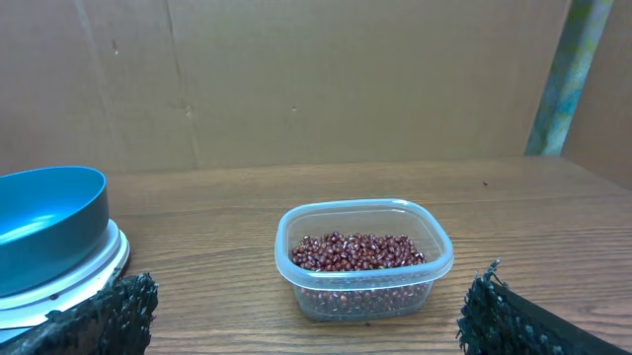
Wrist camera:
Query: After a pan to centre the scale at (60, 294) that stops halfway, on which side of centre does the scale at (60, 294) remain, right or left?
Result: left
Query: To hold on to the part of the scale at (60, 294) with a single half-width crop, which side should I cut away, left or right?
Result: right
